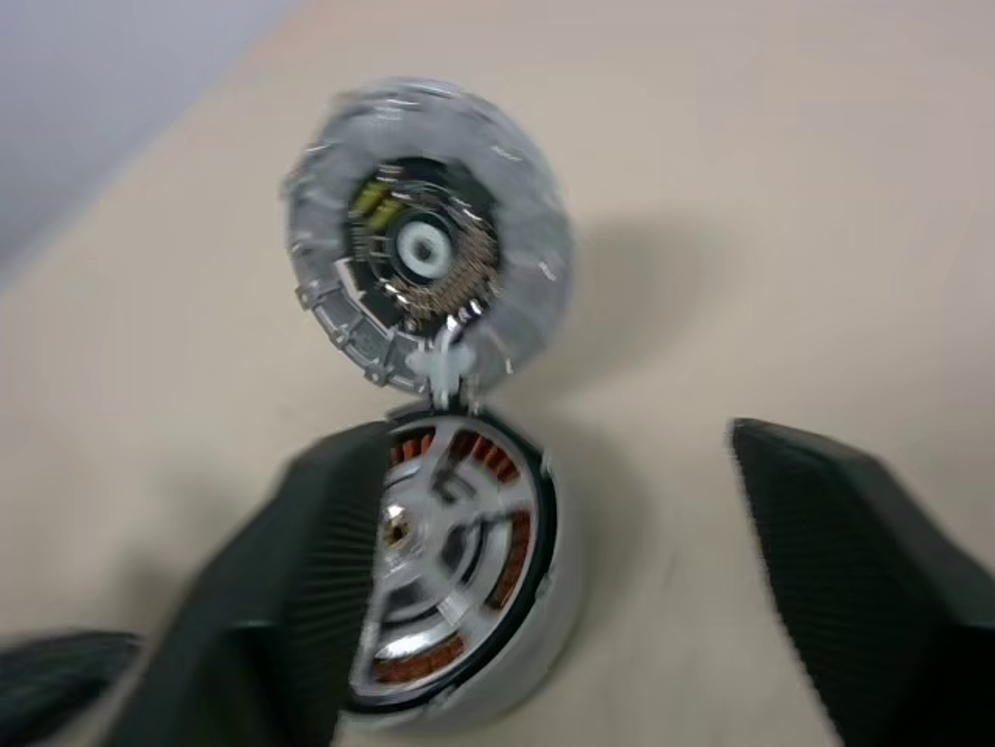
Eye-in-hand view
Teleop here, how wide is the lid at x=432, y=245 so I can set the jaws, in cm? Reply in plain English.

Maybe 9 cm.

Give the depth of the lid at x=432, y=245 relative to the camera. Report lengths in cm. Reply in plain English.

18 cm from the camera.

